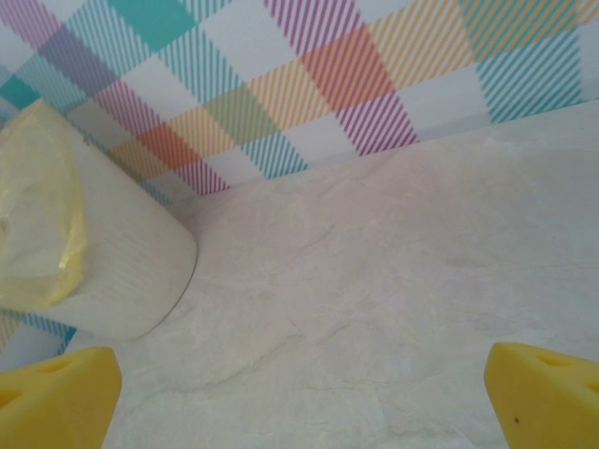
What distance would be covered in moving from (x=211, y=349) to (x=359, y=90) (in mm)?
377

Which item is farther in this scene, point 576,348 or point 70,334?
point 70,334

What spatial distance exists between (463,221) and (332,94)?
0.22 meters

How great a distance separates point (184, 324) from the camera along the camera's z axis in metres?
0.53

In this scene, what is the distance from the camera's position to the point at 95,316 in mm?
506

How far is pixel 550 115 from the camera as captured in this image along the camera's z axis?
39.2 cm

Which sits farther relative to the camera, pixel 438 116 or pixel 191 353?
pixel 191 353

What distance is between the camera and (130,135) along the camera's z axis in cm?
63.3

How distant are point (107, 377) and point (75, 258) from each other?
413 mm

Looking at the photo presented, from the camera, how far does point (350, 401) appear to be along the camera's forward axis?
0.34 metres

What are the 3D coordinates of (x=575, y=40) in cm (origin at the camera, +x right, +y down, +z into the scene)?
(26.8, -17.7, 34.9)

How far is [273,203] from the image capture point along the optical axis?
58.4 centimetres

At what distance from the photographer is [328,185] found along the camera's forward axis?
53.3cm

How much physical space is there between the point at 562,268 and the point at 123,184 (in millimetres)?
526

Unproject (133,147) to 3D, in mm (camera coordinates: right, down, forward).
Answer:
(-291, -141, 659)

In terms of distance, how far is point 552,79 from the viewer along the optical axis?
0.38 meters

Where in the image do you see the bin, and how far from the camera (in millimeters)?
(103,271), 470 millimeters
